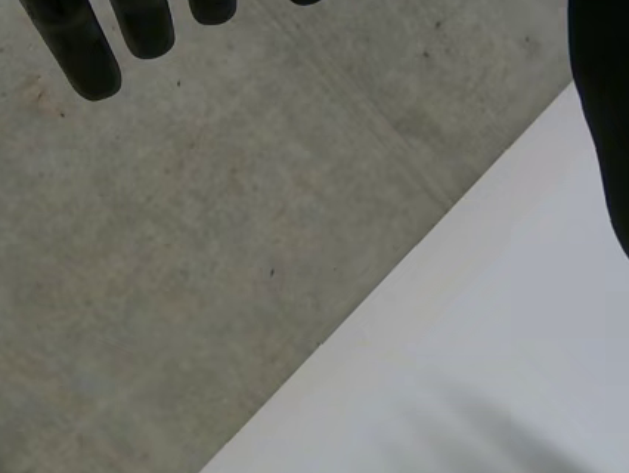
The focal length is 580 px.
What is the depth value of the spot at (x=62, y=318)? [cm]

61.5 centimeters

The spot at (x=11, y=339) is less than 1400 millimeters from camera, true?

yes

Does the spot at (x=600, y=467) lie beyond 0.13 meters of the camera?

yes

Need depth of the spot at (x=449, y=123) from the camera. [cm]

69.0 centimeters

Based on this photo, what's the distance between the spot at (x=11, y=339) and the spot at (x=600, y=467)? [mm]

562 millimeters

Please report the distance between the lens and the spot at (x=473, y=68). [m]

0.691 meters

